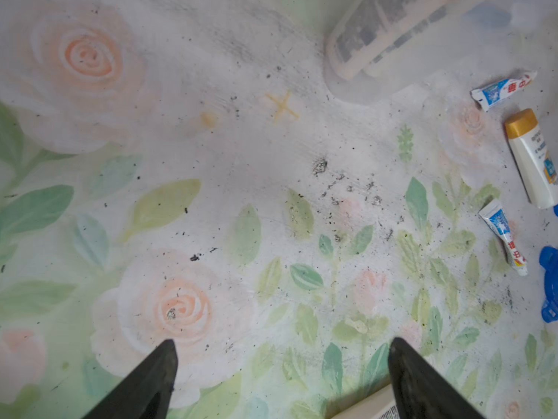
> By how much should the gripper move forward to bring its tips level with the loose bottle at [533, 159]? Answer in centimeters. A rough figure will do.
Still 24 cm.
> Tell me the horizontal and vertical moves to align the end effector with the loose bottle at [533, 159]. Answer in centimeters. A rough figure will do.
31 cm to the right and 0 cm up, roughly.
